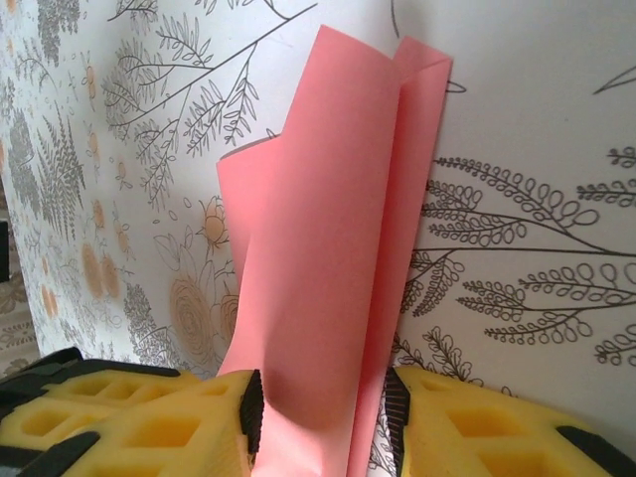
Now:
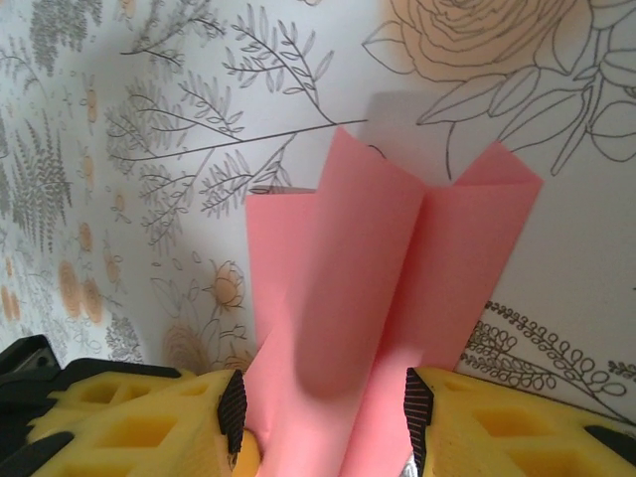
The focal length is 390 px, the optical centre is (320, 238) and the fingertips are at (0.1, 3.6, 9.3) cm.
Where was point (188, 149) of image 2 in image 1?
[170, 94]
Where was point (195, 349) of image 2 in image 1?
[195, 298]
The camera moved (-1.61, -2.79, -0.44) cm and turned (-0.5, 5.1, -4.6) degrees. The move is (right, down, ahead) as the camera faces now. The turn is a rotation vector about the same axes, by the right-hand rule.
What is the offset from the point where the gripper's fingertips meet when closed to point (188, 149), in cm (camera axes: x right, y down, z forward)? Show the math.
In image 1: (170, 94)
Lens distortion: small
Without the rotation = (170, 94) rotated by (0.5, -5.1, 4.6) degrees = (141, 71)
Shift in y = 71 − 149 = -78 px
Pixels from centre = 71 − 238 = -167 px
Depth = (focal length × move down − pixels from centre × move ahead) / shift = (390 × (-2.79) − (-167) × (-0.44)) / (-78) = (-1088.1 − 73.48) / (-78) = -1161.58 / (-78) = 14.9 cm
Right of the camera = (x − centre x) × depth / focal length = (188 − 320) × 14.9 / 390 = -5.0 cm
Down from the camera = (y − centre y) × depth / focal length = (149 − 238) × 14.9 / 390 = -3.4 cm
From the fingertips = (right, down, depth) − fingertips = (-5.0, -3.4, 14.9) − (0.1, 3.6, 9.3) = (-5.1, -7.0, 5.6) cm
Between the fingers? no
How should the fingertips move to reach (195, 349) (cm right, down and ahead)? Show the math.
In image 1: (195, 298)
Lens distortion: small
Without the rotation = (195, 298) rotated by (0.5, -5.1, 4.6) degrees = (151, 285)
Shift in y = 285 − 349 = -64 px
Pixels from centre = 285 − 238 = 47 px
Depth = (focal length × move down − pixels from centre × move ahead) / shift = (390 × (-2.79) − 47 × (-0.44)) / (-64) = (-1088.1 − (-20.68)) / (-64) = -1067.42 / (-64) = 16.7 cm
Right of the camera = (x − centre x) × depth / focal length = (195 − 320) × 16.7 / 390 = -5.4 cm
Down from the camera = (y − centre y) × depth / focal length = (349 − 238) × 16.7 / 390 = 4.8 cm
From the fingertips = (right, down, depth) − fingertips = (-5.4, 4.8, 16.7) − (0.1, 3.6, 9.3) = (-5.5, 1.2, 7.4) cm
Between the fingers? no
